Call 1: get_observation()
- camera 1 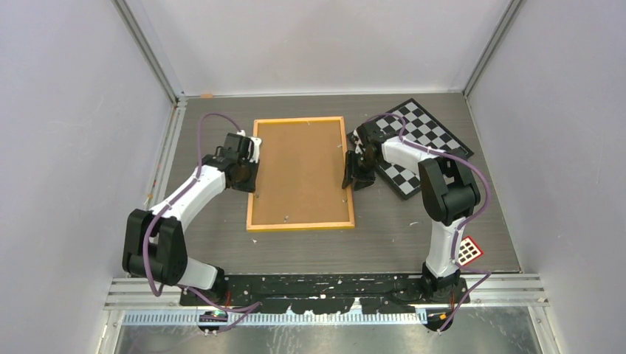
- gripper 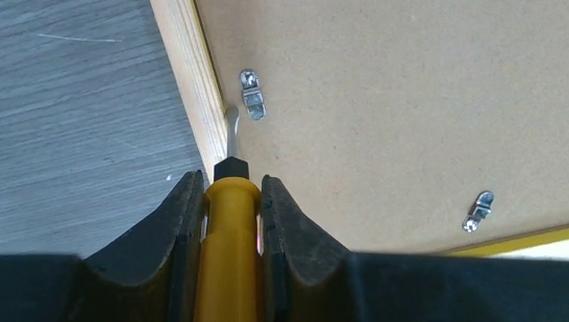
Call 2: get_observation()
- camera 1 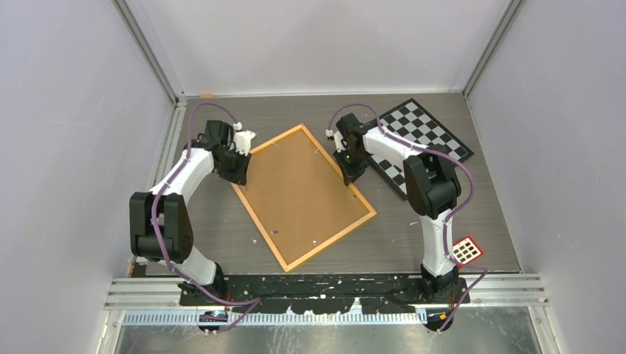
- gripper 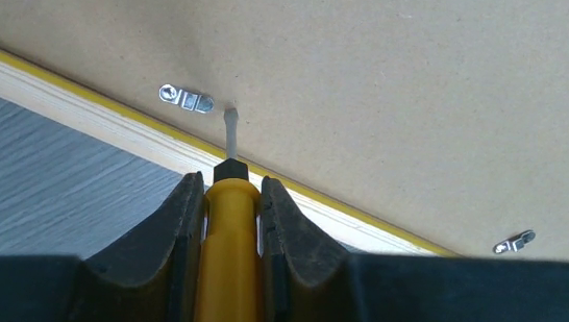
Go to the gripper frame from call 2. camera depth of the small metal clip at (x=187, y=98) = 196 millimeters
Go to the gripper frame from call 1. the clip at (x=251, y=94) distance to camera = 199 millimeters
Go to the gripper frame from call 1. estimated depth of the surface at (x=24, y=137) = 205 millimeters
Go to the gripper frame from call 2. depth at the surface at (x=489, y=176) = 242 millimeters
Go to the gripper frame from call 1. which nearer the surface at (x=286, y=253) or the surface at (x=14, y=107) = The surface at (x=286, y=253)
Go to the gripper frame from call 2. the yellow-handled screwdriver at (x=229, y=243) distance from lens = 110 millimeters
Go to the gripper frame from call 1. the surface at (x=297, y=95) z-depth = 201 millimeters
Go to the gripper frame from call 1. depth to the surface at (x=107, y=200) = 225 millimeters
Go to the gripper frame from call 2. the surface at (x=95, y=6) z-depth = 171 millimeters
